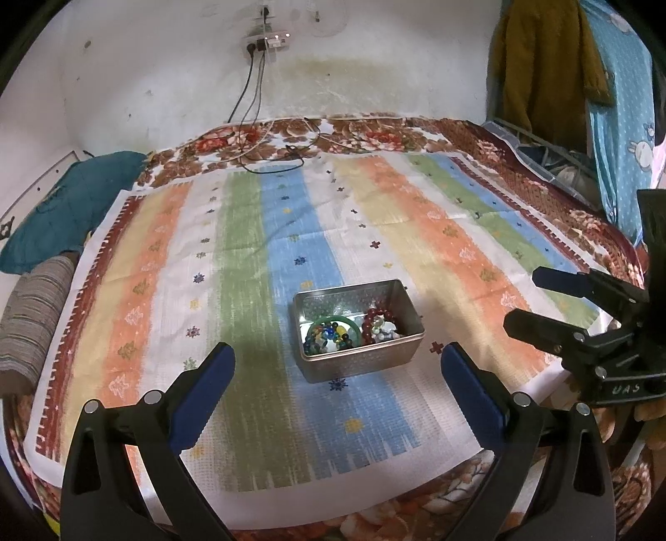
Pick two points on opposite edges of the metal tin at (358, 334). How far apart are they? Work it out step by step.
Real size ≈ 11.1 cm
Edge pixels: (351, 285), (364, 372)
Size in pixels = √((364 - 351)² + (372 - 285)²) = 88 px
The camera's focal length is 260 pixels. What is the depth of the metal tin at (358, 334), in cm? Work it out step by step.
Distance = focal length · real size / size in pixels = 260 · 11.1 / 88 = 32.8 cm
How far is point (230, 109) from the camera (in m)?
0.817
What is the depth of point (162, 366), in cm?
27.8
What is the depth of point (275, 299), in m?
0.382
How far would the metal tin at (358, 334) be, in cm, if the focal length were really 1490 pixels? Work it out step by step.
Distance = focal length · real size / size in pixels = 1490 · 11.1 / 88 = 187.9 cm
